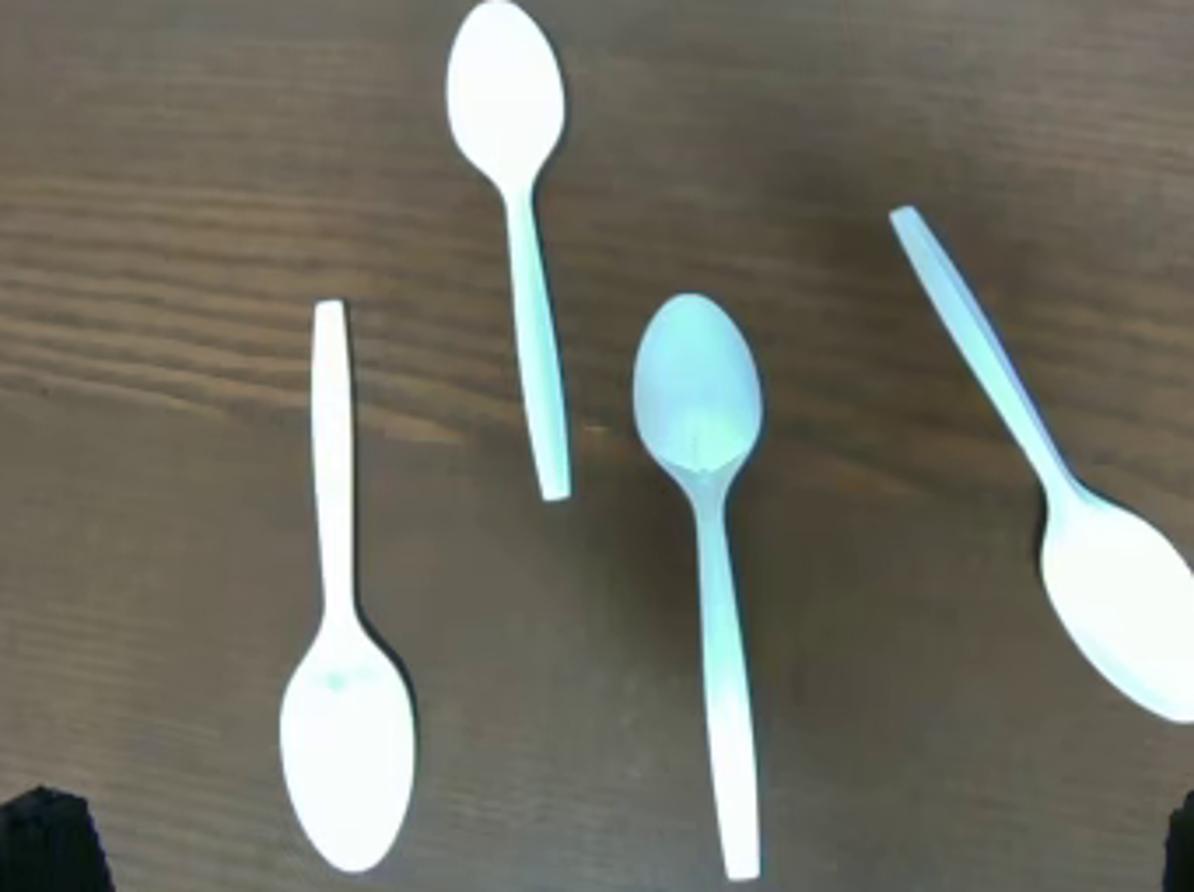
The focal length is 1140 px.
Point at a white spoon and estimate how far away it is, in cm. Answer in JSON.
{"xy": [344, 715], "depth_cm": 31.7}
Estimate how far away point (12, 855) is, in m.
0.084
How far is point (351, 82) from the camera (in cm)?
39.0
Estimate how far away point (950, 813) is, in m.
0.295
